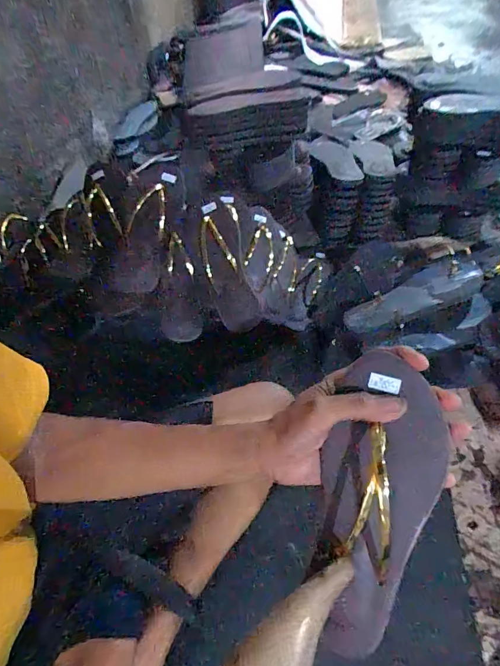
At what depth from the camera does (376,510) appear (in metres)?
0.320

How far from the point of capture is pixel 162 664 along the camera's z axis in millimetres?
411

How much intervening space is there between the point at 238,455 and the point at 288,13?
1.616 metres

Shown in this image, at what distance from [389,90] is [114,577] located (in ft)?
4.951

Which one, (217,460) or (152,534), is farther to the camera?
(152,534)

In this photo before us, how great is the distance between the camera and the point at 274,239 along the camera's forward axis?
0.760m

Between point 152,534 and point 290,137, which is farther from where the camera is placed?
point 290,137

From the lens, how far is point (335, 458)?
1.066ft

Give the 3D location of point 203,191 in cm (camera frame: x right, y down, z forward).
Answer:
(-10.5, -31.9, 90.3)

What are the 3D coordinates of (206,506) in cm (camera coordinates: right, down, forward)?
(-5.4, 21.4, 47.5)

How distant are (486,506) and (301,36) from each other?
1.680m

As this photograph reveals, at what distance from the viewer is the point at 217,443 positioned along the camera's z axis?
0.353m

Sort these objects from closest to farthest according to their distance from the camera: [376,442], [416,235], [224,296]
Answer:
1. [376,442]
2. [224,296]
3. [416,235]

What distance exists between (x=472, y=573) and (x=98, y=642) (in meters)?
0.460

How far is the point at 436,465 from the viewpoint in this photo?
0.312 m

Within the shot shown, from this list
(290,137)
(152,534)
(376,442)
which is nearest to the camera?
(376,442)

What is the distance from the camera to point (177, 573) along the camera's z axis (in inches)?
17.33

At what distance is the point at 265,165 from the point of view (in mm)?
906

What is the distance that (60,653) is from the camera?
0.355m

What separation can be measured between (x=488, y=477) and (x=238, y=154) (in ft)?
2.581

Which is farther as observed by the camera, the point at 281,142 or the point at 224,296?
the point at 281,142

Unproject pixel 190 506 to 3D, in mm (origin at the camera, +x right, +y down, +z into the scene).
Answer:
(-72, 210, 467)

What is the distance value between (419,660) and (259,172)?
90.6 cm
